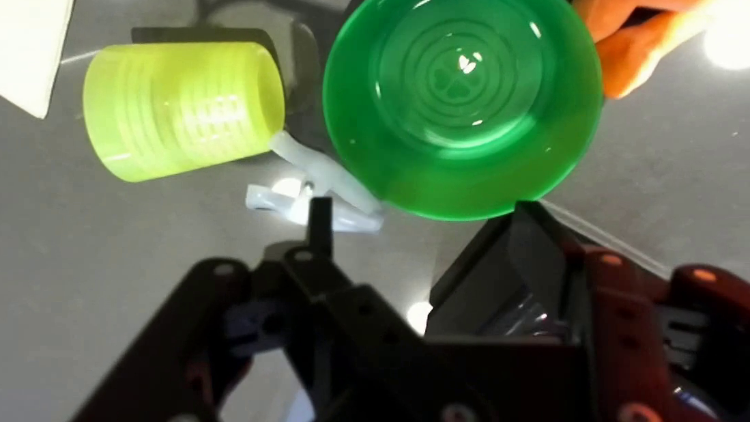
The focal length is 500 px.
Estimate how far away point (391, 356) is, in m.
0.083
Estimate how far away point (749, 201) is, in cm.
25.8
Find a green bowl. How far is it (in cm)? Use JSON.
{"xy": [458, 108], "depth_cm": 27.0}
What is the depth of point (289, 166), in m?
0.325
